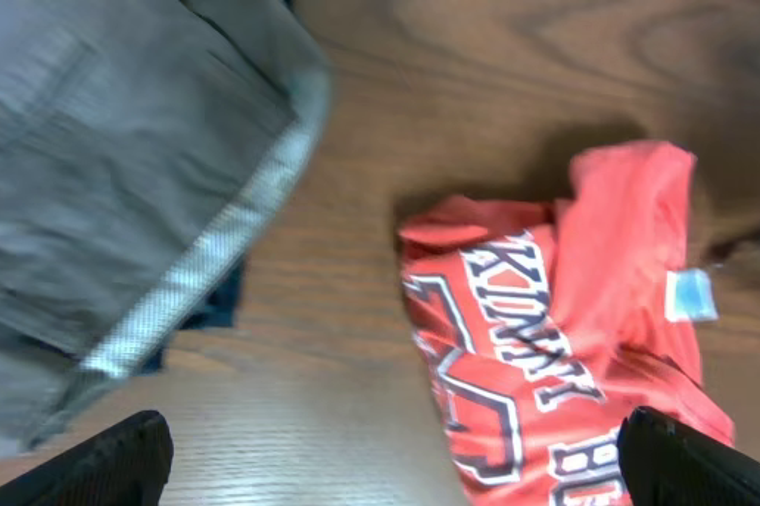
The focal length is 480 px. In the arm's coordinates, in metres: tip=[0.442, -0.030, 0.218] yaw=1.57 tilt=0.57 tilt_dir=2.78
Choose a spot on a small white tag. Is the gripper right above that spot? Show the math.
Small white tag: pixel (690, 300)
Where the gripper would land: (319, 338)
Offset right in the picture: about 0.251 m
Offset up in the picture: about 0.026 m
Picture right, in the arm's axes = (cos(yaw), sin(yaw)) = (cos(1.57), sin(1.57)) = (0.001, 1.000)
Picture up, in the arm's axes = (-sin(yaw), cos(yaw)) = (-1.000, 0.001)
Move = offset right * picture right + offset up * picture up = 0.251 * (0.001, 1.000) + 0.026 * (-1.000, 0.001) = (-0.026, 0.251) m
Target = tip + move = (0.442, -0.030) + (-0.026, 0.251) = (0.416, 0.221) m
Length of the move = sqrt((-0.026)^2 + 0.251^2) = 0.252 m
Lined up (within 0.02 m)? 0.252 >= 0.02, so no
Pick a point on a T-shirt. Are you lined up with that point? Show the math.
T-shirt: pixel (556, 347)
Where the gripper would land: (319, 338)
Offset right in the picture: about 0.140 m
Offset up in the picture: about -0.003 m
Picture right, in the arm's axes = (cos(yaw), sin(yaw)) = (cos(1.57), sin(1.57)) = (0.001, 1.000)
Picture up, in the arm's axes = (-sin(yaw), cos(yaw)) = (-1.000, 0.001)
Move = offset right * picture right + offset up * picture up = 0.140 * (0.001, 1.000) + (-0.003) * (-1.000, 0.001) = (0.003, 0.140) m
Target = tip + move = (0.442, -0.030) + (0.003, 0.140) = (0.445, 0.110) m
Length of the move = sqrt(0.003^2 + 0.140^2) = 0.140 m
Lined up (within 0.02 m)? 0.140 >= 0.02, so no
